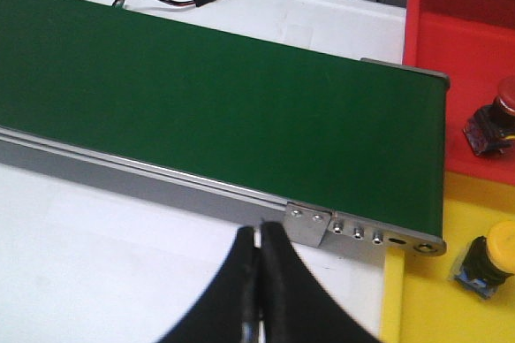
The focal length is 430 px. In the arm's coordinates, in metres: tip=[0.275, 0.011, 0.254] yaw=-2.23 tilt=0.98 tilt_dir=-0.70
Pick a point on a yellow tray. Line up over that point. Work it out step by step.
Yellow tray: at (435, 319)
Going straight down, the gripper lands: below the picture
Error right in the picture: about 0.144 m
Error up in the picture: about 0.042 m
Picture right, in the arm's axes = (cos(yaw), sin(yaw)) = (cos(-2.23), sin(-2.23)) = (-0.612, -0.790)
Picture up, in the arm's axes = (-sin(yaw), cos(yaw)) = (0.790, -0.612)
Move = error right * picture right + error up * picture up = 0.144 * (-0.612, -0.790) + 0.042 * (0.790, -0.612) = (-0.055, -0.139) m
Target = tip + move = (0.275, 0.011) + (-0.055, -0.139) = (0.220, -0.128) m
Length of the move = sqrt((-0.055)^2 + (-0.139)^2) = 0.149 m
Lined up to begin with (within 0.02 m)? 0.149 >= 0.02, so no
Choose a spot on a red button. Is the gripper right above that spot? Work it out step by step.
Red button: at (505, 111)
Going straight down, the gripper lands: below the picture
Error right in the picture: about 0.215 m
Error up in the picture: about 0.192 m
Picture right, in the arm's axes = (cos(yaw), sin(yaw)) = (cos(-2.23), sin(-2.23)) = (-0.612, -0.790)
Picture up, in the arm's axes = (-sin(yaw), cos(yaw)) = (0.790, -0.612)
Move = error right * picture right + error up * picture up = 0.215 * (-0.612, -0.790) + 0.192 * (0.790, -0.612) = (0.020, -0.287) m
Target = tip + move = (0.275, 0.011) + (0.020, -0.287) = (0.295, -0.276) m
Length of the move = sqrt(0.020^2 + (-0.287)^2) = 0.288 m
Lined up (within 0.02 m)? 0.288 >= 0.02, so no
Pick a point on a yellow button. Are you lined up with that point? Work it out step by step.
Yellow button: at (500, 258)
Going straight down, the gripper lands: below the picture
Error right in the picture: about 0.165 m
Error up in the picture: about 0.062 m
Picture right, in the arm's axes = (cos(yaw), sin(yaw)) = (cos(-2.23), sin(-2.23)) = (-0.612, -0.790)
Picture up, in the arm's axes = (-sin(yaw), cos(yaw)) = (0.790, -0.612)
Move = error right * picture right + error up * picture up = 0.165 * (-0.612, -0.790) + 0.062 * (0.790, -0.612) = (-0.052, -0.168) m
Target = tip + move = (0.275, 0.011) + (-0.052, -0.168) = (0.223, -0.157) m
Length of the move = sqrt((-0.052)^2 + (-0.168)^2) = 0.176 m
Lined up (within 0.02 m)? 0.176 >= 0.02, so no
